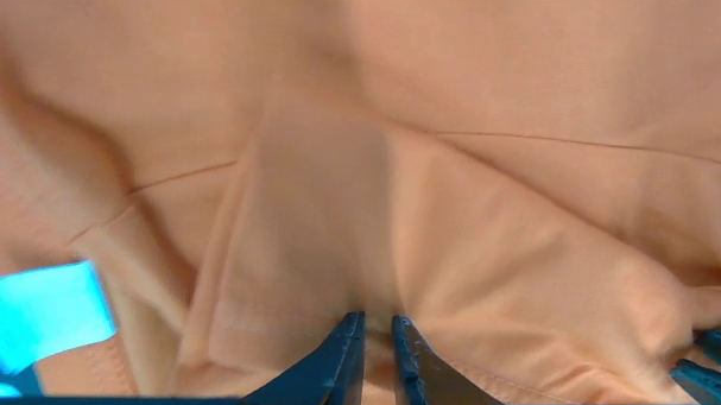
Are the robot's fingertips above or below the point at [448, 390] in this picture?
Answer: above
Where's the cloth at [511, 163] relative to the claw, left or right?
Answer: right
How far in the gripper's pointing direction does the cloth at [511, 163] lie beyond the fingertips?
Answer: ~2.9 cm
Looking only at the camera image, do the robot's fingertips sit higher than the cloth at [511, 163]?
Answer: no
